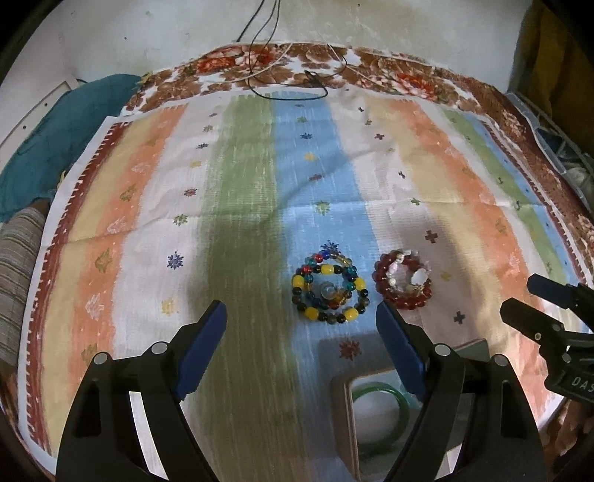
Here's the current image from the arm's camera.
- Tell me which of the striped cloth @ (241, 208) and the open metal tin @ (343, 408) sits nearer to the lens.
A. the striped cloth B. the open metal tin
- B
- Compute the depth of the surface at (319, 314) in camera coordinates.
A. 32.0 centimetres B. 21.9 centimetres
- B
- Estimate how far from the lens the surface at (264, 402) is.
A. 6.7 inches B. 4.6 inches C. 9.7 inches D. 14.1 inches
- A
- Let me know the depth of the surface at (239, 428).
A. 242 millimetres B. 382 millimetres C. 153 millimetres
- C
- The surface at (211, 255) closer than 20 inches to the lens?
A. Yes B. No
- A
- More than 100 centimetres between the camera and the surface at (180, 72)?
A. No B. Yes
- A
